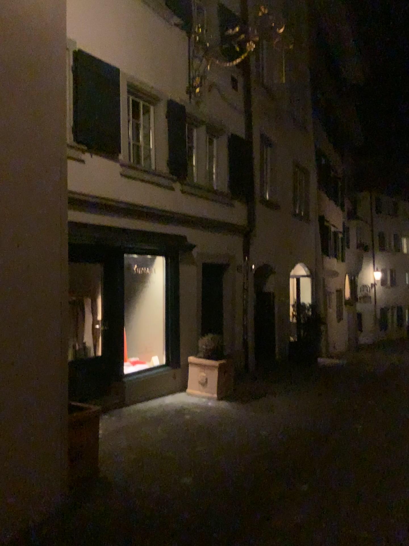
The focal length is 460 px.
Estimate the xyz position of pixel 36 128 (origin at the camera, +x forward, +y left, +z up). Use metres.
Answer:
(2.95, 1.08, 0.90)

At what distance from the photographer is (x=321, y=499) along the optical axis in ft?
11.6

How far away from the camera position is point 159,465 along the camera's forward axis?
412cm

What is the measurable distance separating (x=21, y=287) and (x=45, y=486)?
1.31 metres

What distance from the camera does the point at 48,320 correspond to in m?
3.03

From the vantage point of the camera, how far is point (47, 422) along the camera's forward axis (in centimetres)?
301

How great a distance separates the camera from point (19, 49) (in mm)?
2842

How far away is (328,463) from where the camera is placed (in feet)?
14.1

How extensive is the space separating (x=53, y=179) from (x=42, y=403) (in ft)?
4.84

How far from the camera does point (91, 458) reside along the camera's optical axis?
4.00 meters

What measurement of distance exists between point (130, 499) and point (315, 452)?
2028mm

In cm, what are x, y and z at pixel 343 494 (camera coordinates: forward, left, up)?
(361, -110, -180)

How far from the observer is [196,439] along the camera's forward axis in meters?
4.88

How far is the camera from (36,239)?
2.94 metres

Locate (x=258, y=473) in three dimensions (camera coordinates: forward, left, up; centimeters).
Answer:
(403, -48, -182)
